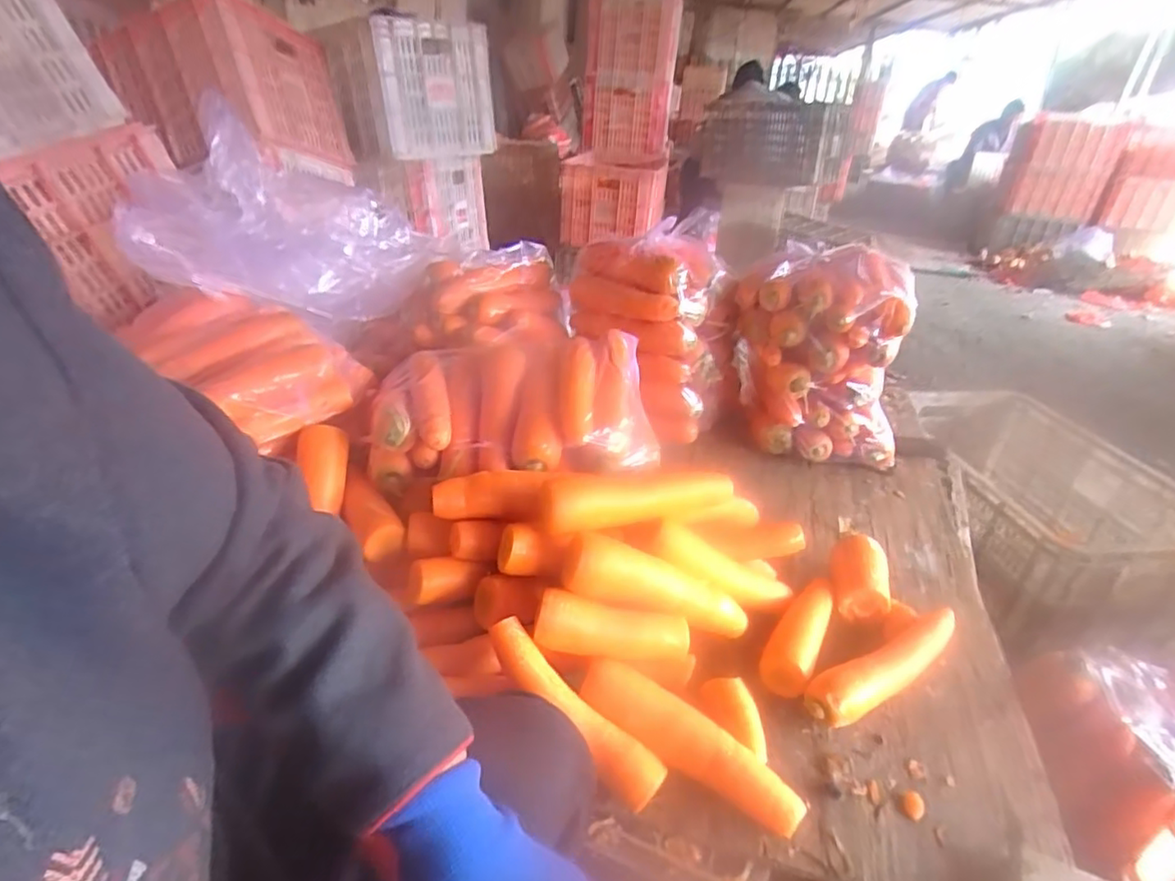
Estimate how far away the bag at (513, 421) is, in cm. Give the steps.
Edges: (367, 427), (642, 400)
Physical size ≈ 35.4 cm
Apparent size = √((642 - 367)² + (427 - 400)²) = 276 px
Focal length ≈ 630 px
Distance = focal length × physical size / apparent size = 630 × 35.4 / 276 = 80.8 cm
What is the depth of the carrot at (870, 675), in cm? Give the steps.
Edges: (807, 710), (956, 623)
Physical size ≈ 17.4 cm
Apparent size = √((956 - 807)² + (710 - 623)²) = 173 px
Distance = focal length × physical size / apparent size = 630 × 17.4 / 173 = 63.4 cm
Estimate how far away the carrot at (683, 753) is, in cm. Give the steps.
Edges: (589, 665), (798, 826)
Physical size ≈ 22.8 cm
Apparent size = √((798 - 589)² + (826 - 665)²) = 264 px
Distance = focal length × physical size / apparent size = 630 × 22.8 / 264 = 54.4 cm
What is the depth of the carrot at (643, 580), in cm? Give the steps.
Edges: (561, 567), (748, 620)
Physical size ≈ 18.9 cm
Apparent size = √((748 - 561)² + (620 - 567)²) = 194 px
Distance = focal length × physical size / apparent size = 630 × 18.9 / 194 = 61.4 cm
